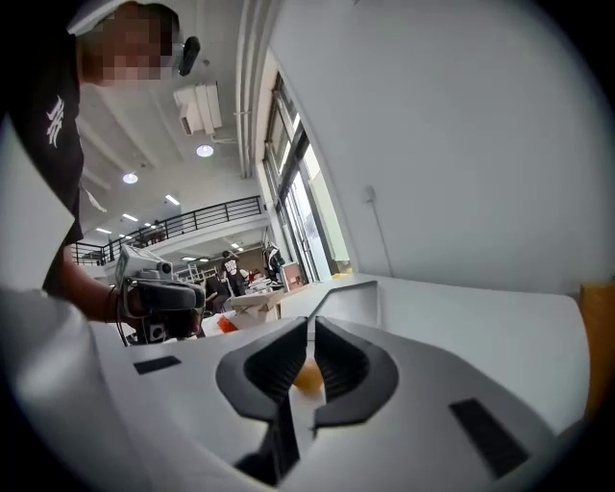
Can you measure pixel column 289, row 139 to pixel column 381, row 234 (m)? Around 2.23 m.
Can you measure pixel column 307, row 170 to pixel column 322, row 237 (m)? Around 1.08 m.
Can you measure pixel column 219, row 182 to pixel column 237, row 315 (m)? Around 5.40 m.
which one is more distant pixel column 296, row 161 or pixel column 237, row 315 Pixel column 296, row 161 is the more distant one.
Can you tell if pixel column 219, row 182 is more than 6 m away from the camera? No.
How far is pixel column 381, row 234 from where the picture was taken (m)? It's 0.80 m away.
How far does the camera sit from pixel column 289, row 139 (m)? It's 2.07 m away.
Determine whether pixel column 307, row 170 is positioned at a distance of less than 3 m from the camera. Yes.
